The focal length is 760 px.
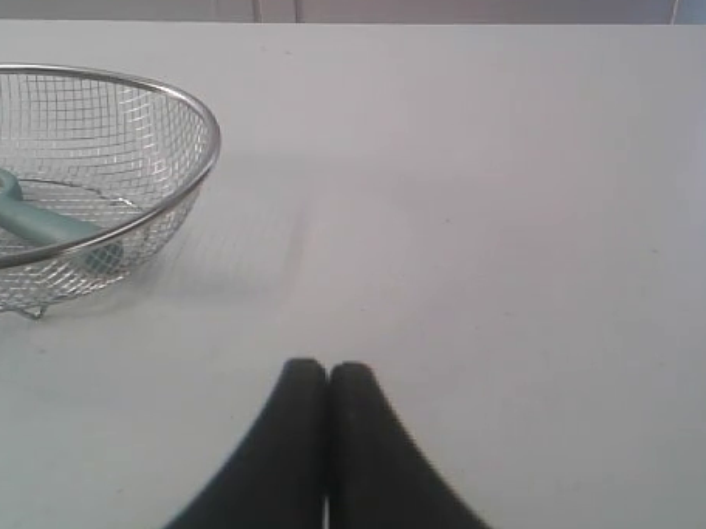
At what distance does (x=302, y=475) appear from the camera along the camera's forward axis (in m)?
0.086

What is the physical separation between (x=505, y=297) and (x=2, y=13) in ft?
3.328

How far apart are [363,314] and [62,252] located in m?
0.141

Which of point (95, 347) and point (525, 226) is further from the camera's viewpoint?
point (525, 226)

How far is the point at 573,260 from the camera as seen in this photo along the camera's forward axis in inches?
15.77

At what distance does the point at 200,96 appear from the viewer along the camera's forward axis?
0.573m

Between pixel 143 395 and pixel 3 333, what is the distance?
89 millimetres

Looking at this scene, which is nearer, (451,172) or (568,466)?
(568,466)

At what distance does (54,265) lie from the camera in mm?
345

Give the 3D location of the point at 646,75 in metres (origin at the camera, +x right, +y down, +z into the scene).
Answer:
(0.219, -0.142, 0.573)

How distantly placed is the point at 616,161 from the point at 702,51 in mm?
196

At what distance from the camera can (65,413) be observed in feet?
1.083

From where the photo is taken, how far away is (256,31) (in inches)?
26.66

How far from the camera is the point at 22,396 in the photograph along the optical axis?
33.9 centimetres

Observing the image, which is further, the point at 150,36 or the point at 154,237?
the point at 150,36

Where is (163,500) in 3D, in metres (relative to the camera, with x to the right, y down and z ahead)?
(-0.072, 0.089, 0.294)

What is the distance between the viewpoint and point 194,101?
0.419 m
